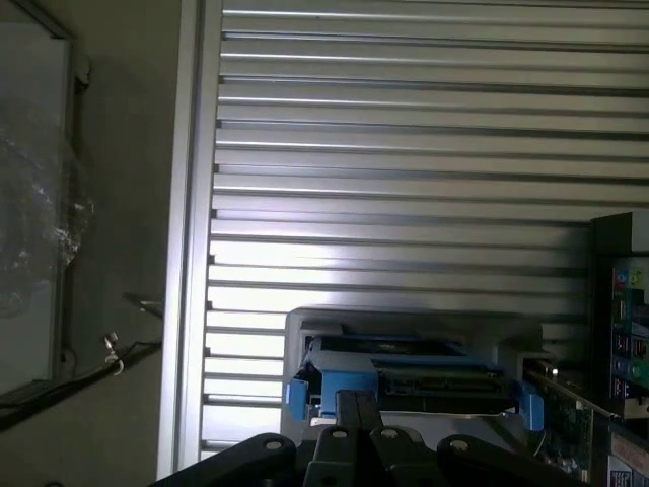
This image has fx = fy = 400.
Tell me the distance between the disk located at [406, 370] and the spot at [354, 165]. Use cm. 19.9 cm
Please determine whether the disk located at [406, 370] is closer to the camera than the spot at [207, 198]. yes
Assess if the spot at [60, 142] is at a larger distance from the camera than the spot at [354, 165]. yes
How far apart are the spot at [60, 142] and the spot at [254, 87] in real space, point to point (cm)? 98.5 cm
